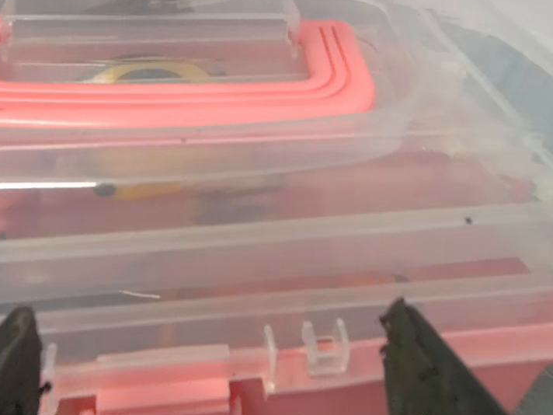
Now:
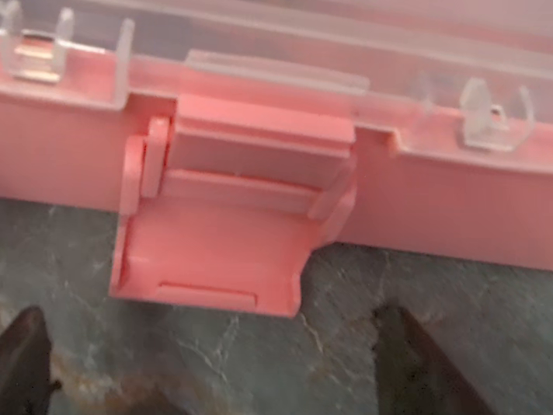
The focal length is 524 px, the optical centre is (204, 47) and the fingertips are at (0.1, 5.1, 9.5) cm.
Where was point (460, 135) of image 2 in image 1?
[306, 368]
